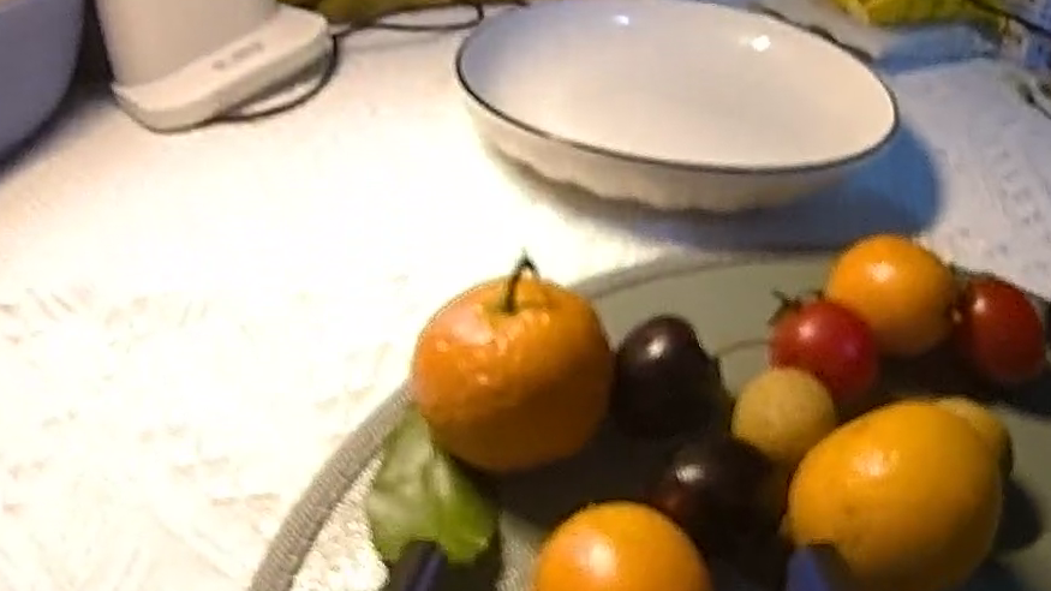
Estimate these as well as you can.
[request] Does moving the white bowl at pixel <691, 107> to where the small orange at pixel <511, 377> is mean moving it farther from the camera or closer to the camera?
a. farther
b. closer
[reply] b.
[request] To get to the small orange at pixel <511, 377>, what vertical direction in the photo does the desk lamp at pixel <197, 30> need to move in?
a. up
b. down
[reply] b.
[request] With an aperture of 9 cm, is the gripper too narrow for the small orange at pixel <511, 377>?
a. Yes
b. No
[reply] b.
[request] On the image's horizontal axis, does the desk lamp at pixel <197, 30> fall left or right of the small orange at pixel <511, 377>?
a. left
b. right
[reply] a.
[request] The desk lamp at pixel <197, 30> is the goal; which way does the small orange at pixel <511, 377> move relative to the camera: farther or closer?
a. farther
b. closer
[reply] a.
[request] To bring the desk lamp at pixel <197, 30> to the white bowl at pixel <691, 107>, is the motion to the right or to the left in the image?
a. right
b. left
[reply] a.
